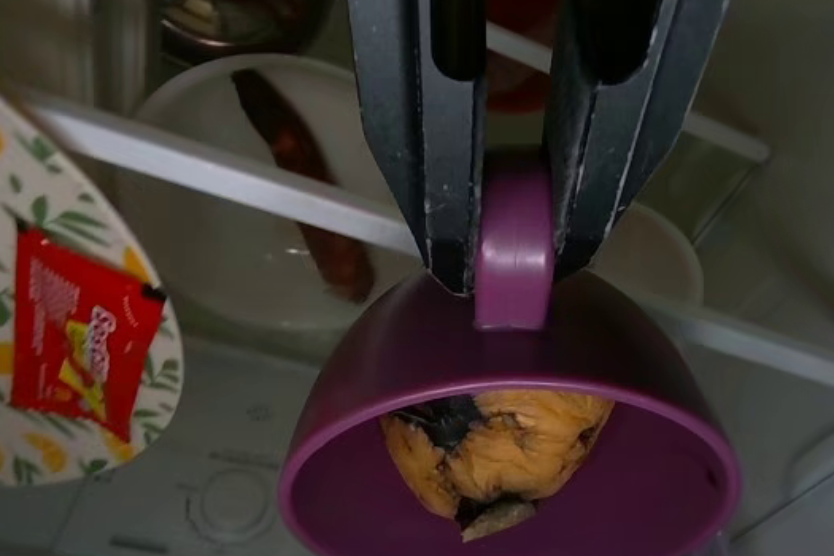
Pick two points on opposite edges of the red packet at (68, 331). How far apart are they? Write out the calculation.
Real size ≈ 4.0 cm
Edges: (15, 318), (146, 352)
Size in the image = √((146 - 15)² + (352 - 318)²) = 135 px
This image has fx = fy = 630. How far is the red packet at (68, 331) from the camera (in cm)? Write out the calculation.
Depth = focal length · real size / size in the image = 630 · 4.0 / 135 = 18.7 cm
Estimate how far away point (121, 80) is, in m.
0.238
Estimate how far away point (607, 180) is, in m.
0.077
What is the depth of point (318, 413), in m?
0.113
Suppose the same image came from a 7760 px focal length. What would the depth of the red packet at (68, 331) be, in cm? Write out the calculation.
Depth = focal length · real size / size in the image = 7760 · 4.0 / 135 = 229.9 cm
